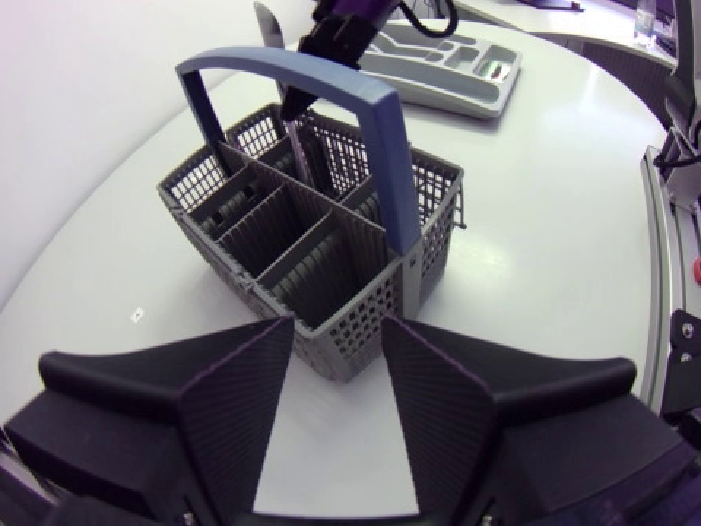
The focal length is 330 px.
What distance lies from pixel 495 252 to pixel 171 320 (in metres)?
0.344

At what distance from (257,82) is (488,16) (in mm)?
788

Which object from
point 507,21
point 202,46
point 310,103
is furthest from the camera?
point 507,21

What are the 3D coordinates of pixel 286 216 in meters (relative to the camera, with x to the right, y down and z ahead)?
(-0.052, -0.037, 0.265)

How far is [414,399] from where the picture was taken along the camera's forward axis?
81mm

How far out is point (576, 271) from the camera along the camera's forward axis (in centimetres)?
27.7

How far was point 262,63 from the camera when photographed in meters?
0.134

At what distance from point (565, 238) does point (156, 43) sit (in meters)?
0.799

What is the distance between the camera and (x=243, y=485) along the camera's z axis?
64 millimetres

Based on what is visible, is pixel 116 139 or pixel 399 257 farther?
pixel 116 139

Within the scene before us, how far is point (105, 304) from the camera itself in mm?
343

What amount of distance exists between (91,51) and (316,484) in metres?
0.750

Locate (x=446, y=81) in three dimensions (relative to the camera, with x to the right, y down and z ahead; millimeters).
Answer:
(161, -297, 471)

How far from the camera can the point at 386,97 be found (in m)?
0.111

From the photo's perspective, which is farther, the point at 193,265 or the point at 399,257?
the point at 193,265

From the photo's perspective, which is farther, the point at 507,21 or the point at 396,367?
the point at 507,21

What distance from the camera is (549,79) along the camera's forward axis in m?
0.487

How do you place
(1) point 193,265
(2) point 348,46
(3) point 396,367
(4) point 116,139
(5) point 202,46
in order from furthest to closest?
(5) point 202,46 → (4) point 116,139 → (1) point 193,265 → (2) point 348,46 → (3) point 396,367

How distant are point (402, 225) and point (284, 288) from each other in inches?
3.90

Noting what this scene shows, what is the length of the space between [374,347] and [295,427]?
9.4 cm

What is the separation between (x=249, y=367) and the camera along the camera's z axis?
71 mm

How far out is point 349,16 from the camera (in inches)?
7.87

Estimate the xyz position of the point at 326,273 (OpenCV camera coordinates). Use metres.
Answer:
(-0.018, 0.008, 0.242)
